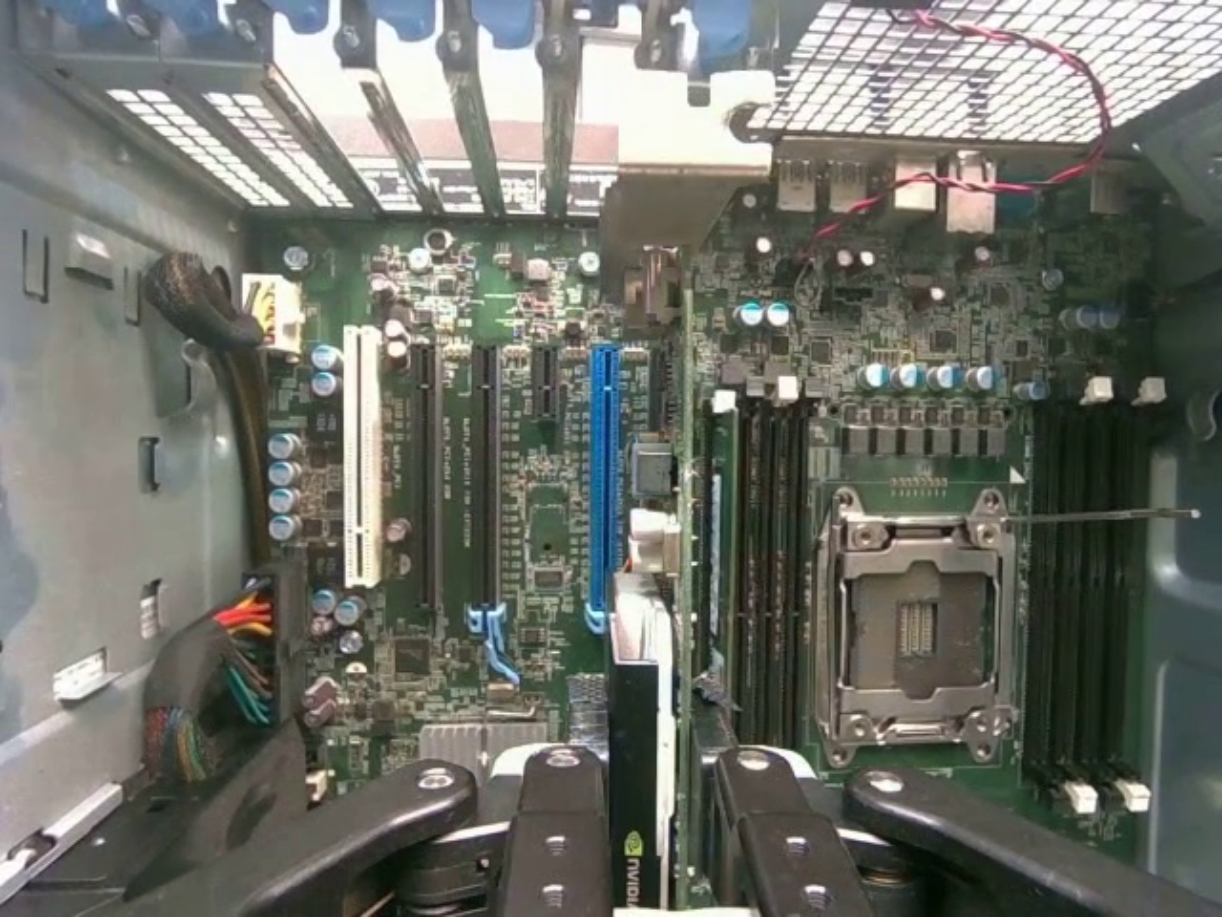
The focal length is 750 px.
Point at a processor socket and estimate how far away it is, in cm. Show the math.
Pixel: (913, 606)
Opposite edges: (915, 516), (915, 742)
Apparent size = 742 - 516 = 226 px
Actual size ≈ 8.3 cm
Depth = focal length * actual size / apparent size = 750 * 8.3 / 226 = 27.5 cm
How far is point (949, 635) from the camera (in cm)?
27.6
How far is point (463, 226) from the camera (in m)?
0.260
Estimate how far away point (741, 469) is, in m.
0.265
